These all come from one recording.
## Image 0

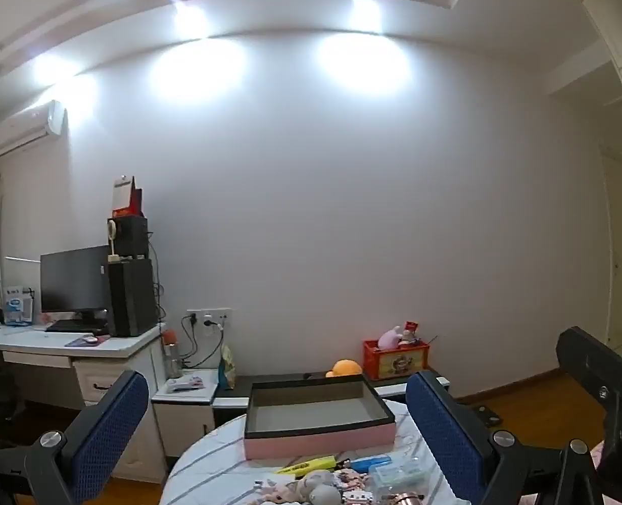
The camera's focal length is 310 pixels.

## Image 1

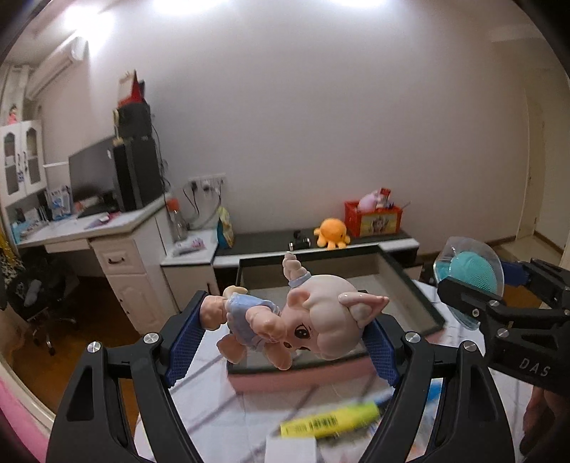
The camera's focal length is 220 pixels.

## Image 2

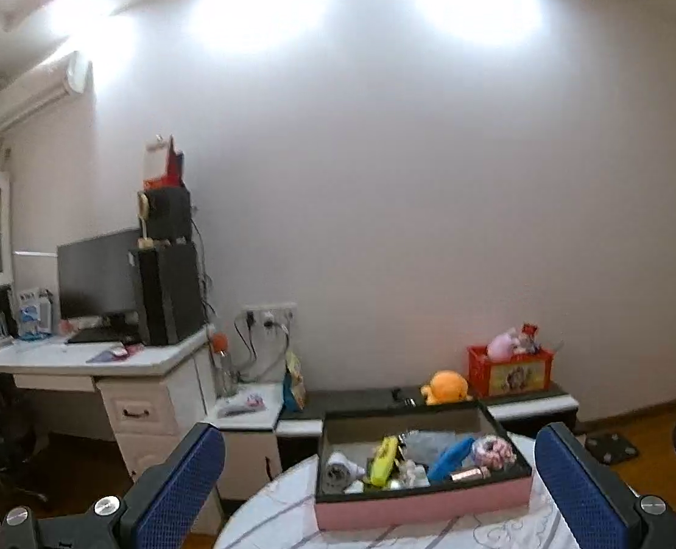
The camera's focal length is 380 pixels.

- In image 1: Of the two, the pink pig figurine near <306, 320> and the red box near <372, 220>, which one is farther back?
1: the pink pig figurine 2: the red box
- 2
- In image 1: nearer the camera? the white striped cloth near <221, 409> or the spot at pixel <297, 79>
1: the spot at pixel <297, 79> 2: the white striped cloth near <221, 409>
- 2
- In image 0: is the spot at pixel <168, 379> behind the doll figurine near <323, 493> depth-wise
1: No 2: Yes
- 2
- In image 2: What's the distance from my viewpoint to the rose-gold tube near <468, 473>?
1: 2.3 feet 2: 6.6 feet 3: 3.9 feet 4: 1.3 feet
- 4
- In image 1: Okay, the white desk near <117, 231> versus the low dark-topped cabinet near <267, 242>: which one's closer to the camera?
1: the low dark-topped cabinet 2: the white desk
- 2
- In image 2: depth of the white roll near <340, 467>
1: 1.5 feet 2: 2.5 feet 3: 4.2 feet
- 1
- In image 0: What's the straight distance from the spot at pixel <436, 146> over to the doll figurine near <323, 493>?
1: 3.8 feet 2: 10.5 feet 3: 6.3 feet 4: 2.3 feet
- 3
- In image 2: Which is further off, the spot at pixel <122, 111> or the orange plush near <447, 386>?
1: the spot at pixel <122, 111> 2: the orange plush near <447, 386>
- 1
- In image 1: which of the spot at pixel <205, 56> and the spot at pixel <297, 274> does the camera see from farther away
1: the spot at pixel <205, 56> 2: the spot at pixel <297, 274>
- 1
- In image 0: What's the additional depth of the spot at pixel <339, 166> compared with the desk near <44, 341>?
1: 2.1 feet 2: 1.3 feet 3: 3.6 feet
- 1
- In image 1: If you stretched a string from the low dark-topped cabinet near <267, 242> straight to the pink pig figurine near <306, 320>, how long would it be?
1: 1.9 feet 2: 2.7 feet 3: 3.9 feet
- 3
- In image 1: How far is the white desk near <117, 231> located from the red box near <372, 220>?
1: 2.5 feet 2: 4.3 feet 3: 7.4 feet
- 2
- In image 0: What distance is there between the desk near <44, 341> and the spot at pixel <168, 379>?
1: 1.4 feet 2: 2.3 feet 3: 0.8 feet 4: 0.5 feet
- 2
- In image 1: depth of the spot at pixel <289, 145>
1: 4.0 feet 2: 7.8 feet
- 1
